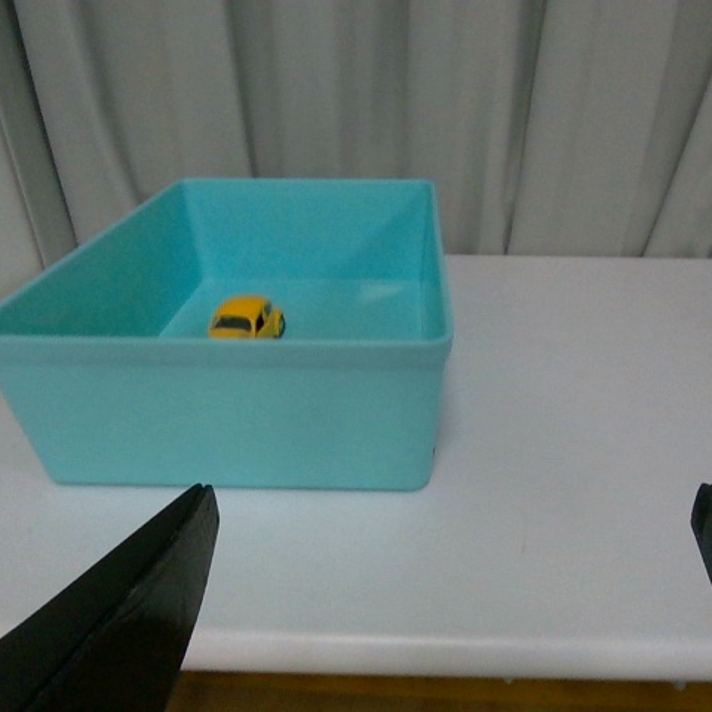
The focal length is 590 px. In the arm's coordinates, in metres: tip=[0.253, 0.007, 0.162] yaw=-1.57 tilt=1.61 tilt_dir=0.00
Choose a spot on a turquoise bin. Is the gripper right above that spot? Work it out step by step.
Turquoise bin: pixel (238, 424)
Going straight down, the gripper lands: below the picture
Gap right in the picture ~ -0.090 m
Gap up in the picture ~ 0.193 m
Picture right, in the arm's axes = (cos(yaw), sin(yaw)) = (cos(-1.57), sin(-1.57)) = (0.001, -1.000)
Picture up, in the arm's axes = (-sin(yaw), cos(yaw)) = (1.000, 0.001)
Move = gap right * picture right + gap up * picture up = -0.090 * (0.001, -1.000) + 0.193 * (1.000, 0.001) = (0.193, 0.090) m
New position = tip + move = (0.253, 0.007) + (0.193, 0.090) = (0.446, 0.097) m
Distance to move = sqrt(0.193**2 + 0.090**2) = 0.213 m
Lined up (within 0.02 m)? 0.213 >= 0.02, so no
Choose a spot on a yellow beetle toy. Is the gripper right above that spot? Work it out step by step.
Yellow beetle toy: pixel (246, 318)
Going straight down, the gripper lands: below the picture
Gap right in the picture ~ -0.121 m
Gap up in the picture ~ 0.358 m
Picture right, in the arm's axes = (cos(yaw), sin(yaw)) = (cos(-1.57), sin(-1.57)) = (0.001, -1.000)
Picture up, in the arm's axes = (-sin(yaw), cos(yaw)) = (1.000, 0.001)
Move = gap right * picture right + gap up * picture up = -0.121 * (0.001, -1.000) + 0.358 * (1.000, 0.001) = (0.358, 0.121) m
New position = tip + move = (0.253, 0.007) + (0.358, 0.121) = (0.611, 0.128) m
Distance to move = sqrt(0.358**2 + 0.121**2) = 0.378 m
Lined up (within 0.02 m)? 0.378 >= 0.02, so no
